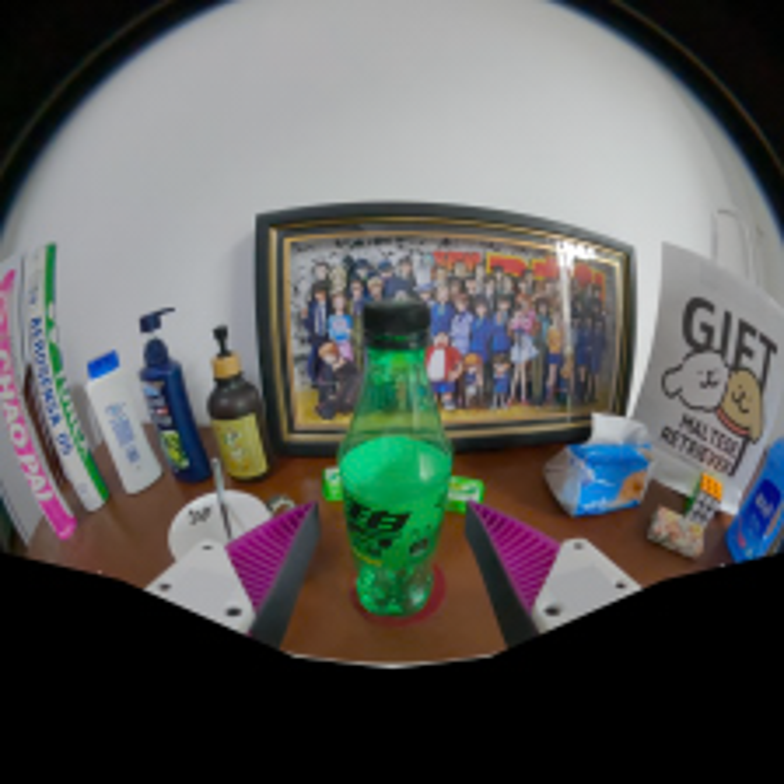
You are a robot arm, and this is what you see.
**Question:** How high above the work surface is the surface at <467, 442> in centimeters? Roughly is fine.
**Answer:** 2 centimetres

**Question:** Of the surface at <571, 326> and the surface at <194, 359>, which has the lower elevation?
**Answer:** The surface at <194, 359>

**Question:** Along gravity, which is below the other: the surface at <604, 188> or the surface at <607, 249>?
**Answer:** The surface at <607, 249>

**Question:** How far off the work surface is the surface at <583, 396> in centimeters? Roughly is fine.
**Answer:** 8 centimetres

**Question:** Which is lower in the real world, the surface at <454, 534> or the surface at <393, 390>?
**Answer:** The surface at <454, 534>

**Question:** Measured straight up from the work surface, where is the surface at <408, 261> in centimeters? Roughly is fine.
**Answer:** 27 centimetres

